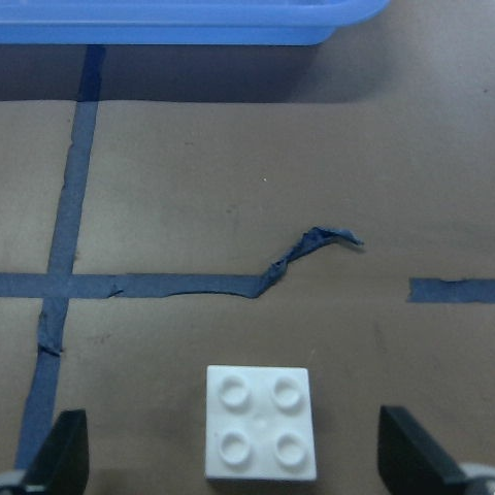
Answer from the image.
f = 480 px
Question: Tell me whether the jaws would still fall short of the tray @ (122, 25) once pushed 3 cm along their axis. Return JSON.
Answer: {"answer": true}

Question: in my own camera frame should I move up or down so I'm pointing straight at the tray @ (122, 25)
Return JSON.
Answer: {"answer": "up"}

